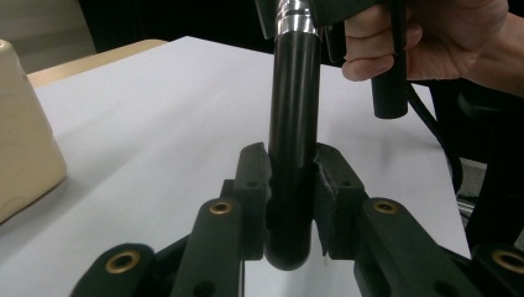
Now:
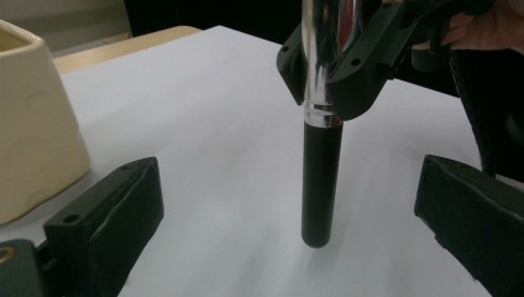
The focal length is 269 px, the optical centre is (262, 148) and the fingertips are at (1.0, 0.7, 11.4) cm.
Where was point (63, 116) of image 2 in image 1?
[36, 120]
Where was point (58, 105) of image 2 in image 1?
[30, 108]
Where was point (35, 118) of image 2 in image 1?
[6, 121]
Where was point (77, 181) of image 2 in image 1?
[53, 188]
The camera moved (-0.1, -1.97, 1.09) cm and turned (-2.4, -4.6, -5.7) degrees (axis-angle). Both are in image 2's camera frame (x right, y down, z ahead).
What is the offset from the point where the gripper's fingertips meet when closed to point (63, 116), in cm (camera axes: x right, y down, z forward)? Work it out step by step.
In image 1: (36, 120)
Lens distortion: small
With the camera's turn undone = (36, 120) rotated by (2.4, 4.6, 5.7) degrees = (73, 90)
Parallax in y = 90 - 116 = -26 px
Pixels from centre = 90 - 148 = -58 px
Depth = (focal length * move down - pixels from centre * move ahead) / parallax = (269 * (-1.97) - (-58) * 1.09) / (-26) = (-529.93 - (-63.22)) / (-26) = -466.71 / (-26) = 18.0 cm
Right of the camera ~ -13.5 cm
Down from the camera ~ -2.1 cm
From the fingertips = (right, down, depth) - fingertips = (-13.5, -2.1, 18.0) - (1.0, 0.7, 11.4) = (-14.5, -2.8, 6.6) cm
Between the fingers? no
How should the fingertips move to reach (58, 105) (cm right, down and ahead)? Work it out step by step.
In image 1: (30, 108)
Lens distortion: small
With the camera's turn undone = (30, 108) rotated by (2.4, 4.6, 5.7) degrees = (69, 79)
Parallax in y = 79 - 105 = -26 px
Pixels from centre = 79 - 148 = -69 px
Depth = (focal length * move down - pixels from centre * move ahead) / parallax = (269 * (-1.97) - (-69) * 1.09) / (-26) = (-529.93 - (-75.21)) / (-26) = -454.72 / (-26) = 17.5 cm
Right of the camera = (x - centre x) * depth / focal length = (58 - 262) * 17.5 / 269 = -13.3 cm
Down from the camera = (y - centre y) * depth / focal length = (105 - 148) * 17.5 / 269 = -2.8 cm
From the fingertips = (right, down, depth) - fingertips = (-13.3, -2.8, 17.5) - (1.0, 0.7, 11.4) = (-14.3, -3.5, 6.1) cm
Between the fingers? no
